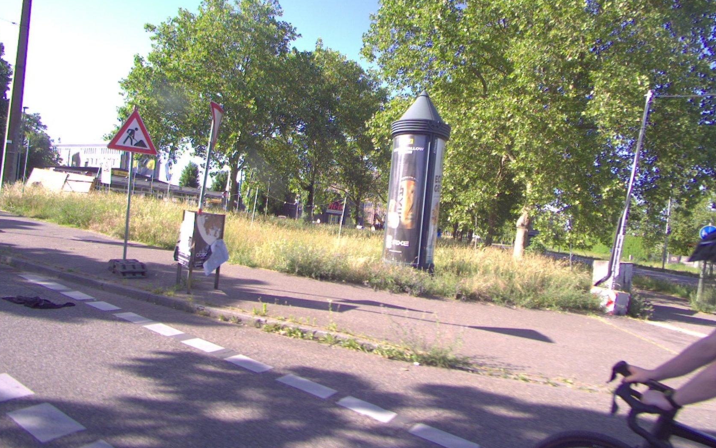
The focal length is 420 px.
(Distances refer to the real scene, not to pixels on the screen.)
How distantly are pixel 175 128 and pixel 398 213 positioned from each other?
23009mm

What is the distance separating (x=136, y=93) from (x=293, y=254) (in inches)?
1084

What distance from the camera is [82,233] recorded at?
12654 mm

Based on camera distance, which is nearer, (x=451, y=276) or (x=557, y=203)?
(x=451, y=276)

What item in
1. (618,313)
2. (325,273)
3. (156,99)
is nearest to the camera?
(325,273)

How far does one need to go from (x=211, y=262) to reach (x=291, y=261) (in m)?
2.87

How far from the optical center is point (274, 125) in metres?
31.5

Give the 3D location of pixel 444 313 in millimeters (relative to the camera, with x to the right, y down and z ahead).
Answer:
(1715, 1693, 8322)

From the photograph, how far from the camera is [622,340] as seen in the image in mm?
8272

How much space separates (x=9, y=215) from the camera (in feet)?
51.9

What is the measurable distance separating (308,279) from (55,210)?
1002 centimetres

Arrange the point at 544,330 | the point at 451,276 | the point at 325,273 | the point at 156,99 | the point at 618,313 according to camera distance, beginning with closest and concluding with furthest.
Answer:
1. the point at 544,330
2. the point at 325,273
3. the point at 451,276
4. the point at 618,313
5. the point at 156,99

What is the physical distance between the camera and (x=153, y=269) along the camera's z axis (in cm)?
847

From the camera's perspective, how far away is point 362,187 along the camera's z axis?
4059 cm

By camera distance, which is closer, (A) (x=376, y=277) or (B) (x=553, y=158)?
(A) (x=376, y=277)

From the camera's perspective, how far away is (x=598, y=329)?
9159 millimetres

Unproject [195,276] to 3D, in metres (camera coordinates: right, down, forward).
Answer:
(-3.20, 0.99, 8.25)

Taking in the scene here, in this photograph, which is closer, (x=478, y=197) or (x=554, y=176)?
(x=554, y=176)

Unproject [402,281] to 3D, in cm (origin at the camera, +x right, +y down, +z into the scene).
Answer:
(104, 129, 984)

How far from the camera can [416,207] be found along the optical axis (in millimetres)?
11559

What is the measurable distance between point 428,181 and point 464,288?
9.58 feet

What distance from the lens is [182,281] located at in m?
7.22

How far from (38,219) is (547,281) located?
17234mm
